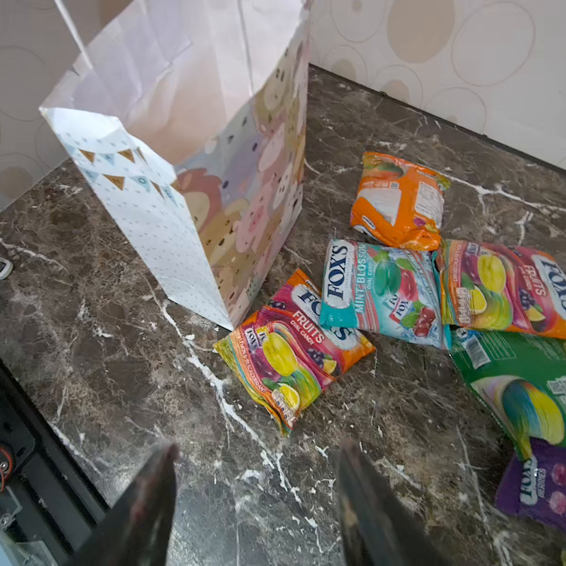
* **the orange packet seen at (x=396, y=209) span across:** 11.3cm
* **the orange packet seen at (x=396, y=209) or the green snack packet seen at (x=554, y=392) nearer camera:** the green snack packet
